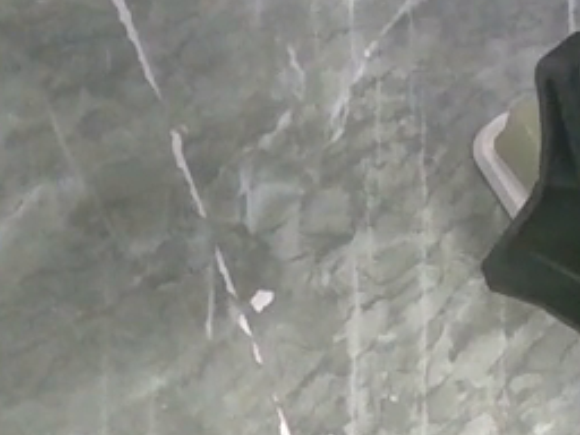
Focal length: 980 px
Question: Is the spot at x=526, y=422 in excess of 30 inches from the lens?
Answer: No.

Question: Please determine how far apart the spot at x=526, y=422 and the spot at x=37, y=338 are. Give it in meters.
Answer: 0.184 meters.

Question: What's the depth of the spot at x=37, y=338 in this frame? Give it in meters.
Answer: 0.311 meters.

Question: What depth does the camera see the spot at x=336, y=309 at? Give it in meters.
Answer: 0.351 meters.

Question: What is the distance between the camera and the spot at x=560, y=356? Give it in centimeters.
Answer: 38.3 centimeters.

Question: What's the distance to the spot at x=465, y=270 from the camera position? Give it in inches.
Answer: 14.8 inches.

